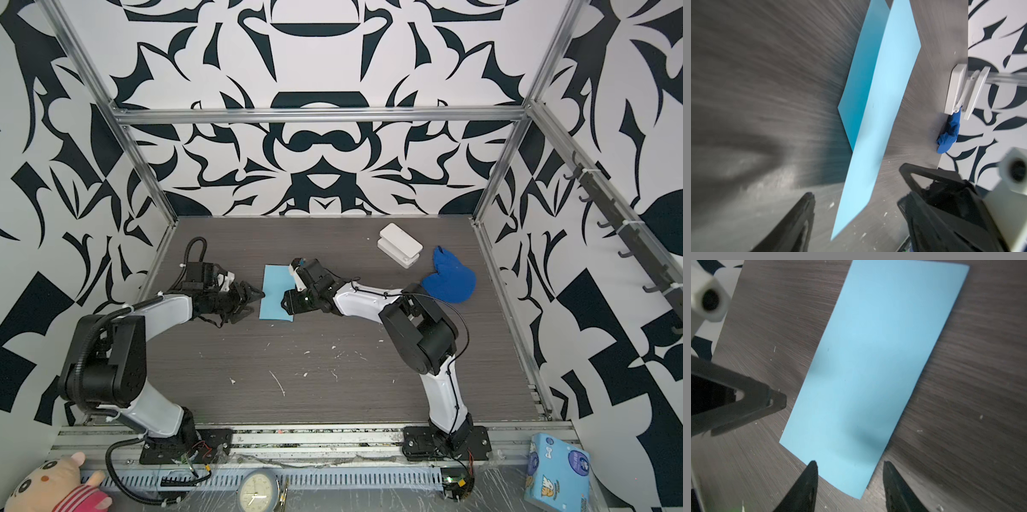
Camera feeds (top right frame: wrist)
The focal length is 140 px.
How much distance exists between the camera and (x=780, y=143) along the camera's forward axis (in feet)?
0.320

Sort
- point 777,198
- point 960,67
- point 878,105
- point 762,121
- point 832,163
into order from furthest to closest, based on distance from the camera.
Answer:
point 960,67 > point 878,105 > point 832,163 > point 777,198 > point 762,121

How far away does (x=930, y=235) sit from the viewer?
0.219 feet

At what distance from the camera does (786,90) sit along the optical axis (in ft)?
0.298

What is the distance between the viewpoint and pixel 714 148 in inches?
2.88

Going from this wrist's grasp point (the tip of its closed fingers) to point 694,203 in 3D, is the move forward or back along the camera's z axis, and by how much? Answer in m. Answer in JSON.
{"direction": "back", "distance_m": 0.022}

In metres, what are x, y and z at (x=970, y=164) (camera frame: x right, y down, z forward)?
(0.536, 0.169, 0.683)

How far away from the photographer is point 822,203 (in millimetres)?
147

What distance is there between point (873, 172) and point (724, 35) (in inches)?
7.81

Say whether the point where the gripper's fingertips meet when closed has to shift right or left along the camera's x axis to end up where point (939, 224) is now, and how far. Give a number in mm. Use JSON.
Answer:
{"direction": "right", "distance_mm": 38}

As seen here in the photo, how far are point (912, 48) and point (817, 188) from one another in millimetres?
207

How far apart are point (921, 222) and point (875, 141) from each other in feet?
0.390

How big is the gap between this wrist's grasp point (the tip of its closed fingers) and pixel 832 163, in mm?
54

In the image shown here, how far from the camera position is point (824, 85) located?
0.362ft

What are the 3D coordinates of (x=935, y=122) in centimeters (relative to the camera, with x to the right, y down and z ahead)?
(23.2, -1.0, 42.7)

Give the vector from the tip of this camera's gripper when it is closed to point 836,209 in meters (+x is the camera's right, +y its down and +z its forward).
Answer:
(-0.026, 0.044, 0.072)

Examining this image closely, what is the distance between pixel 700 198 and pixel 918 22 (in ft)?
0.866

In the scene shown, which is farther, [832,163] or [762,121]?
[832,163]

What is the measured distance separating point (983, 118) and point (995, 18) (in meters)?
0.423

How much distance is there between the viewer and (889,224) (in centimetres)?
34.0

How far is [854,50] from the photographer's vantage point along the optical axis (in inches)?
4.83

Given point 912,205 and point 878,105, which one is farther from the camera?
point 878,105

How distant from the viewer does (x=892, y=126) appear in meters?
0.216

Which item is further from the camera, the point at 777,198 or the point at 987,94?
the point at 987,94

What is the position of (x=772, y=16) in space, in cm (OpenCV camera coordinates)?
(-4.8, -5.6, 7.4)

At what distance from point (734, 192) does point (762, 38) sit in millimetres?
85

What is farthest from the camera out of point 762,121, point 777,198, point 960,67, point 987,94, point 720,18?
point 987,94
